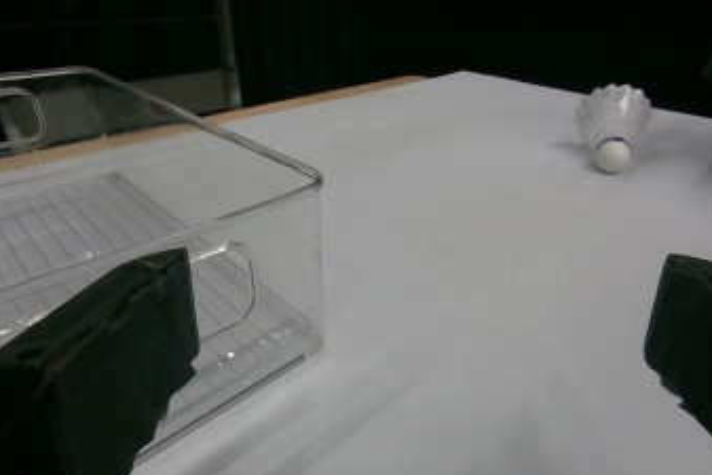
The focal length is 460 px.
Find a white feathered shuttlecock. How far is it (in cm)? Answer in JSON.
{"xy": [613, 115], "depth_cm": 39.2}
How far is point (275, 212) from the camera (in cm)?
14.7
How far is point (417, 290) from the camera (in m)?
0.24
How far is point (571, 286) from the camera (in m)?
0.25
